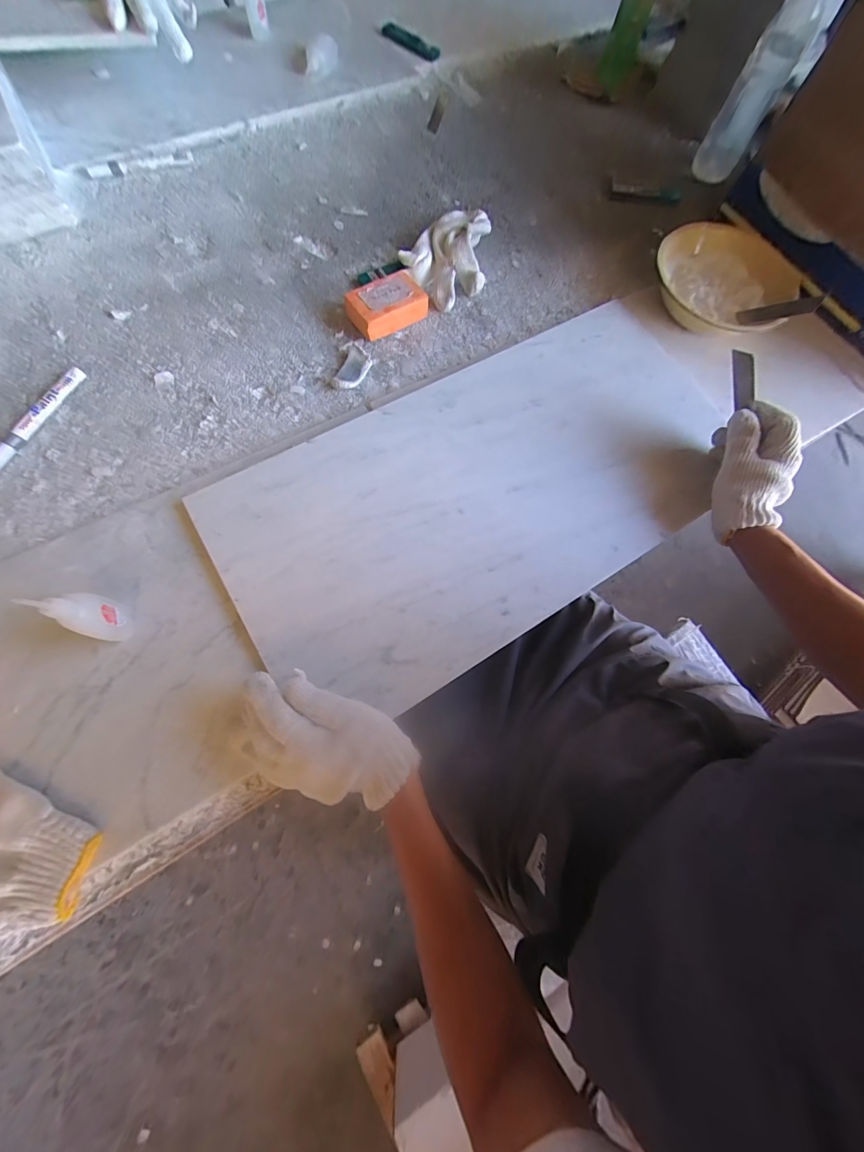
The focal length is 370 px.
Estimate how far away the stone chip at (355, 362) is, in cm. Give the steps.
Endpoints: (357, 341), (344, 389)
Physical size ≈ 6.3 cm
Size in the image = √((357 − 344)² + (389 − 341)²) = 50 px
Depth = focal length × physical size / size in the image = 370 × 6.3 / 50 = 46.6 cm
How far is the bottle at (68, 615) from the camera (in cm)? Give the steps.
Endpoints: (15, 599), (128, 638)
Physical size ≈ 10.3 cm
Size in the image = √((128 − 15)² + (638 − 599)²) = 120 px
Depth = focal length × physical size / size in the image = 370 × 10.3 / 120 = 31.8 cm
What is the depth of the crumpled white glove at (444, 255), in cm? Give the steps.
Endpoints: (412, 277), (490, 219)
Physical size ≈ 13.4 cm
Size in the image = √((490 − 412)² + (277 − 219)²) = 97 px
Depth = focal length × physical size / size in the image = 370 × 13.4 / 97 = 51.1 cm
